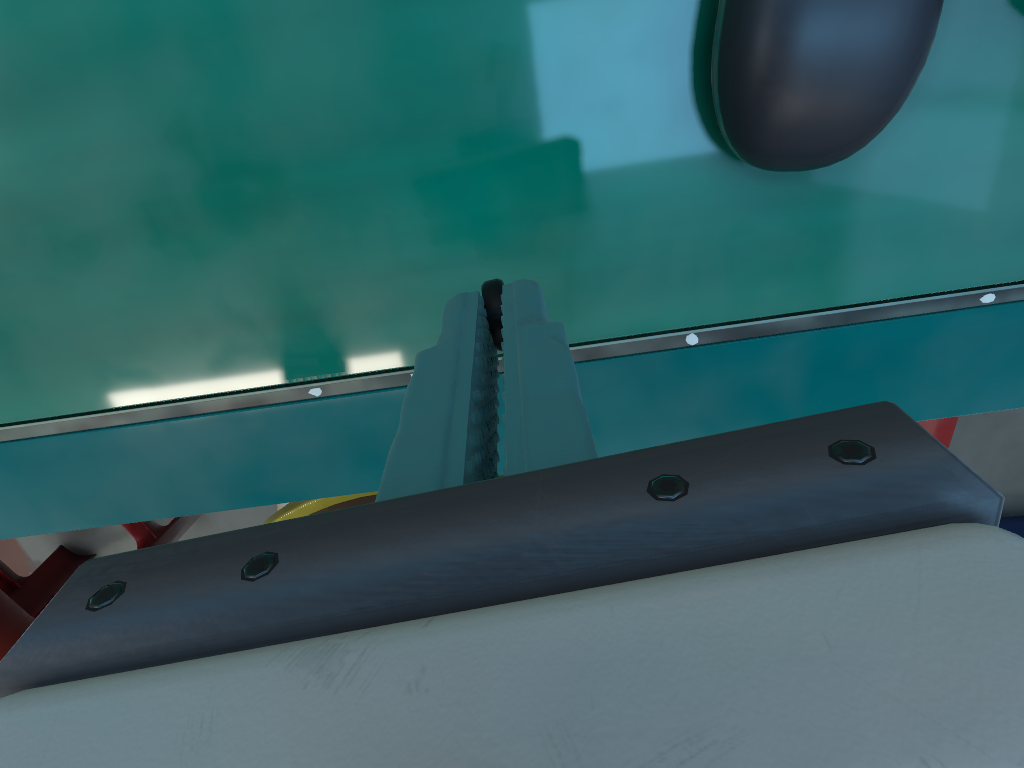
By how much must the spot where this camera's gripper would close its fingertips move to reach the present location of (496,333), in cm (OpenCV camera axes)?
(-0.1, 0.4, -0.4)

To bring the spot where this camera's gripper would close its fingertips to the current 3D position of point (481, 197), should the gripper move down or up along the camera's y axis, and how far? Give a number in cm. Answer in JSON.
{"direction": "up", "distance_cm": 5.2}

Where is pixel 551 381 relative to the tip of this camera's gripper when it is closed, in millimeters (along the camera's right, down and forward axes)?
(12, 19, -66)

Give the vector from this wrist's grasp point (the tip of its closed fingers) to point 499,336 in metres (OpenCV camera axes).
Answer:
(0.000, 0.005, -0.003)

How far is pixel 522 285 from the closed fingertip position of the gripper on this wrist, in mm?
18

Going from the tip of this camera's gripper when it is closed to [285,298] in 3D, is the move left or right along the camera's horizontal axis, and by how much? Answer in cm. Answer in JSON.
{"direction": "left", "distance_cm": 8.9}

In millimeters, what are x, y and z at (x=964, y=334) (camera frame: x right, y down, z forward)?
(193, -21, 252)

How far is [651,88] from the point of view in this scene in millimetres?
208

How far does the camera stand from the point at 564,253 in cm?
23.5

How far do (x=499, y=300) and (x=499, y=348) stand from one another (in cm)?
1.6

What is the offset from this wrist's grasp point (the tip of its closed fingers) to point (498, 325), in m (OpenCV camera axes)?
(0.000, 0.001, -0.005)

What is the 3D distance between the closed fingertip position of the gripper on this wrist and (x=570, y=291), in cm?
6.6

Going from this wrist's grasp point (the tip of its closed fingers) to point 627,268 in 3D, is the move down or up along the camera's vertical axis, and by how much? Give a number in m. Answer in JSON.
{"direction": "up", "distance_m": 0.027}

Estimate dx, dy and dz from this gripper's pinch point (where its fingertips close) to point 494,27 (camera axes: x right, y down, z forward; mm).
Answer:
(-2, -101, 14)

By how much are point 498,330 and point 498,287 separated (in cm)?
1.3

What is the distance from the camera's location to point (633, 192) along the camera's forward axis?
22.4 centimetres

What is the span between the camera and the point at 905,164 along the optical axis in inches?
8.70

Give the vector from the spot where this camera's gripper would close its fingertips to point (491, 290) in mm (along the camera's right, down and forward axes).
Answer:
(-2, -9, -3)

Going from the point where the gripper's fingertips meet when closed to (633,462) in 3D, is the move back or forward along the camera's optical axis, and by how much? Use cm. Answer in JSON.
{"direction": "back", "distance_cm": 11.1}
